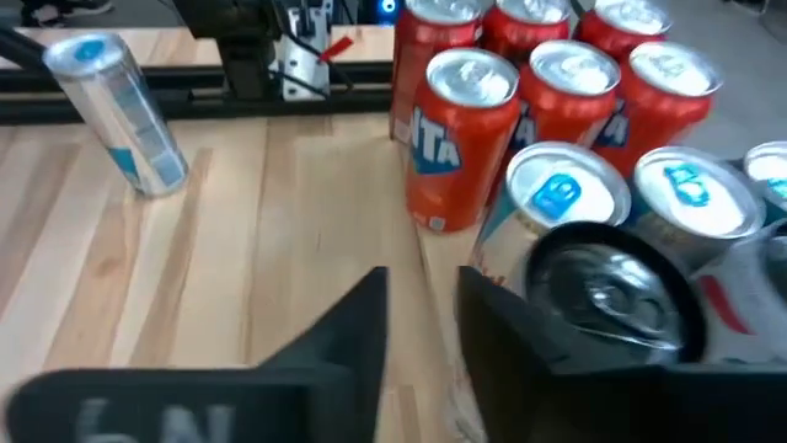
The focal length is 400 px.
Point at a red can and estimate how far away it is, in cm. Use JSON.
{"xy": [465, 111], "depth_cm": 22.2}
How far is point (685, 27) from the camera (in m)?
2.31
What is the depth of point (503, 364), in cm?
7.3
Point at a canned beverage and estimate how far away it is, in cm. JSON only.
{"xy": [89, 60], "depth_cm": 27.7}
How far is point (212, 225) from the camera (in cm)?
36.1
